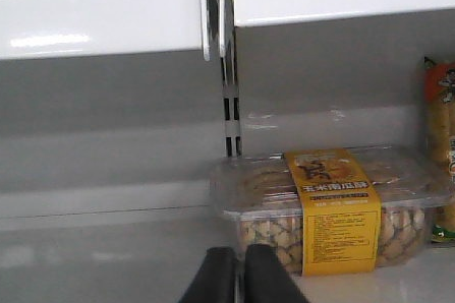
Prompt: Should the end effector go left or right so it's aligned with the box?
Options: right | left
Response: right

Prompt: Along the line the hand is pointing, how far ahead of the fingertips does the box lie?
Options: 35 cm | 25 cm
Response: 35 cm

